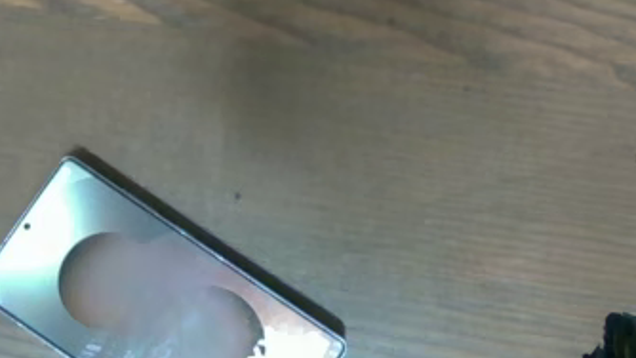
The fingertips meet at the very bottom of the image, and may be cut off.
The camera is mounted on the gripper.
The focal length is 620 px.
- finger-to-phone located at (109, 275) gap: 21.8 centimetres
